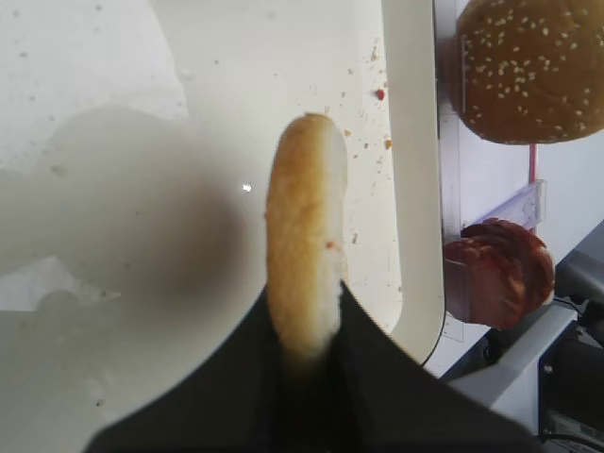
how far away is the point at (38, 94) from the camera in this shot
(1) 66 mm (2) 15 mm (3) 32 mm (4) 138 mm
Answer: 4
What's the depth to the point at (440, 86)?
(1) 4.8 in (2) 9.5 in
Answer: 2
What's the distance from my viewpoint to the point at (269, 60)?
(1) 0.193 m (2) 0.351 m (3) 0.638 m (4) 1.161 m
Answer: 1
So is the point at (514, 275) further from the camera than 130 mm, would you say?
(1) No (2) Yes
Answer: 2
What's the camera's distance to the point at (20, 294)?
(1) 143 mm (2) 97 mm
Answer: 1
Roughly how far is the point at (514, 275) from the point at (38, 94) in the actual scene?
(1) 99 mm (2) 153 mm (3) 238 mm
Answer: 3
